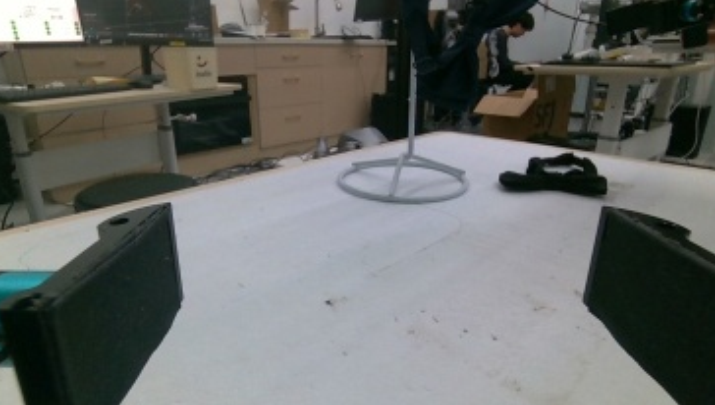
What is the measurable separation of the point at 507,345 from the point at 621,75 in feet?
6.061

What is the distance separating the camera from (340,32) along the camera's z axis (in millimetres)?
3320

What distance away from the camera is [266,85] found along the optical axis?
284.6cm

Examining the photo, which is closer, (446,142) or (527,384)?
(527,384)

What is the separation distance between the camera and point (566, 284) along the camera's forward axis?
265mm

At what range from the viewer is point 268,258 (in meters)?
0.294

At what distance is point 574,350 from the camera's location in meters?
0.207

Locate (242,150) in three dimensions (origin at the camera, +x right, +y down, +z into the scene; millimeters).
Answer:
(-784, -354, 2870)

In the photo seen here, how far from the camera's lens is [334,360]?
7.77 inches

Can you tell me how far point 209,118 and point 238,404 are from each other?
2739mm

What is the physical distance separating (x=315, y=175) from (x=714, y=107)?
343.7 centimetres

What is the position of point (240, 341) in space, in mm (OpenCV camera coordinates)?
(-58, 69, 209)

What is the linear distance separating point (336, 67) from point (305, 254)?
10.032ft

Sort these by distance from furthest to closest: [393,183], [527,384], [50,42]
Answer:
[50,42]
[393,183]
[527,384]

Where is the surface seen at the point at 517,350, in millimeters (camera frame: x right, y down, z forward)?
(76, 71, 206)

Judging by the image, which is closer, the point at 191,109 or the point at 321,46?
the point at 191,109

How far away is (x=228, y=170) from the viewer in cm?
279.6

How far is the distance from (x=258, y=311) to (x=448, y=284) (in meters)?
0.115

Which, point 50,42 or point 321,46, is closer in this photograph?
point 50,42

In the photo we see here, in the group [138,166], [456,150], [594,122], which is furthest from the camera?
[594,122]

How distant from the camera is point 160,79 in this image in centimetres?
166.8

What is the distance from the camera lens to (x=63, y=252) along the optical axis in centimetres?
29.6

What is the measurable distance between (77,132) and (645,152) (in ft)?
9.473
